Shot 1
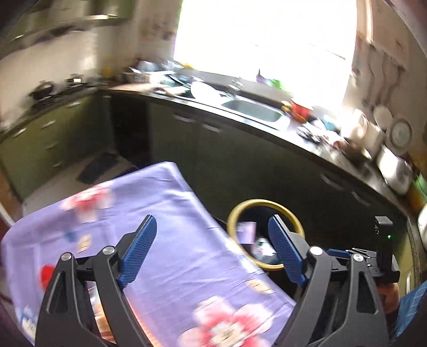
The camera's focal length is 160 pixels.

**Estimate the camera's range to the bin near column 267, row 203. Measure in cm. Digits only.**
50.1

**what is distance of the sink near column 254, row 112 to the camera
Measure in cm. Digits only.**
98.2

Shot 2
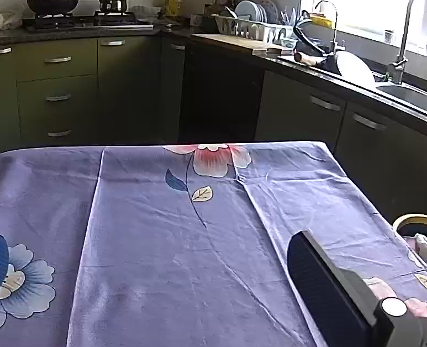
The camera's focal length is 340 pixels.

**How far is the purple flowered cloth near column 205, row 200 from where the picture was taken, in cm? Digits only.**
51.9

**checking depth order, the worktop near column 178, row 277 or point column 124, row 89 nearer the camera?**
worktop near column 178, row 277

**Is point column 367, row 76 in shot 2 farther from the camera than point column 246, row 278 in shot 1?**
yes

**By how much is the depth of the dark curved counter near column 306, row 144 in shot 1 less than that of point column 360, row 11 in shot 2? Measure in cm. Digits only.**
88.3

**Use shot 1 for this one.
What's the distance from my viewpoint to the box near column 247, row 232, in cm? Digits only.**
44.1

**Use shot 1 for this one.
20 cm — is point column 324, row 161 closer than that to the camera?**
no

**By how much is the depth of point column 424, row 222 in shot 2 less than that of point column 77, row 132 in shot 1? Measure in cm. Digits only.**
57.9

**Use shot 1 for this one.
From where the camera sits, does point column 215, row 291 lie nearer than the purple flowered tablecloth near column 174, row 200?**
yes

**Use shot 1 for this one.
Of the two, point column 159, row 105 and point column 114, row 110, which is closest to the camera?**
point column 159, row 105

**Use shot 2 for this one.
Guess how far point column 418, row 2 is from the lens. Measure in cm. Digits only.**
123.6

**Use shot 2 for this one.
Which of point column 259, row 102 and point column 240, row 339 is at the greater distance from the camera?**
point column 259, row 102

